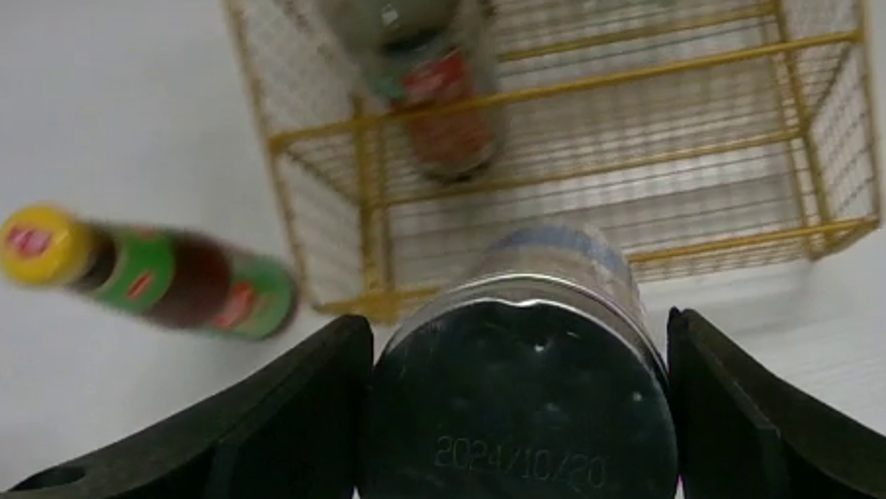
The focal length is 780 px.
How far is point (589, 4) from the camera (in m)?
0.49
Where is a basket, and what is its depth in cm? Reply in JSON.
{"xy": [693, 120], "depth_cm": 46.4}
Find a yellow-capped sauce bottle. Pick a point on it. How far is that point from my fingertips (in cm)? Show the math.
Where the fingertips would meet: pixel (520, 329), depth: about 14.9 cm
Yellow-capped sauce bottle: pixel (167, 276), depth: about 35.2 cm
Ahead = object depth - fingertip depth = 35.2 - 14.9 = 20.3 cm
Right of the fingertips: about -16.9 cm
Down from the fingertips: about 0.3 cm
Straight-line distance = sqrt(ahead^2 + right^2 + down^2) = sqrt(20.3^2 + (-16.9)^2 + 0.3^2) = 26.4 cm
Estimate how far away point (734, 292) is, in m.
0.44
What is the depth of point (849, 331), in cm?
43.2
